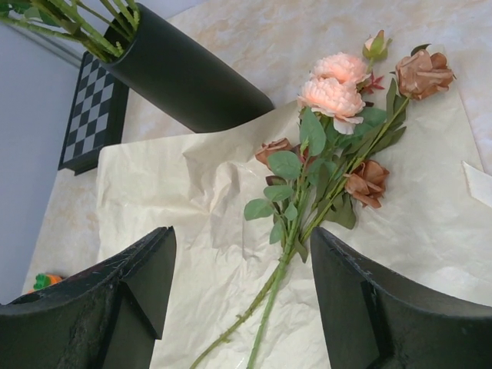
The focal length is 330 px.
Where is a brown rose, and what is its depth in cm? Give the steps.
Pixel: (424, 73)
Edge pixels: (416, 54), (430, 94)
Size in the image = √((430 − 416)² + (94 − 54)²) = 42 px
Real size ≈ 3.9 cm
Depth = focal length × real size ÷ size in the image = 330 × 3.9 ÷ 42 = 30.6 cm
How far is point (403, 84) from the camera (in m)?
0.317
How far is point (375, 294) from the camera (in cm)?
7.7
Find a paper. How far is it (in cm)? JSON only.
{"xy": [182, 181], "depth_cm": 44.5}
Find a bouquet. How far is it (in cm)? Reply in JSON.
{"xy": [327, 178], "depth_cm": 36.8}
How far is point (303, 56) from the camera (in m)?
0.459
